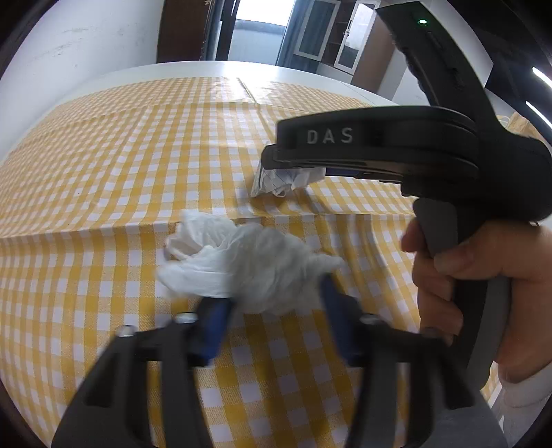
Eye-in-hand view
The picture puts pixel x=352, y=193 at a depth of 222 millimeters.
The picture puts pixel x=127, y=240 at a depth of 121 millimeters.
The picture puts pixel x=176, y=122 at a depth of 247 millimeters.
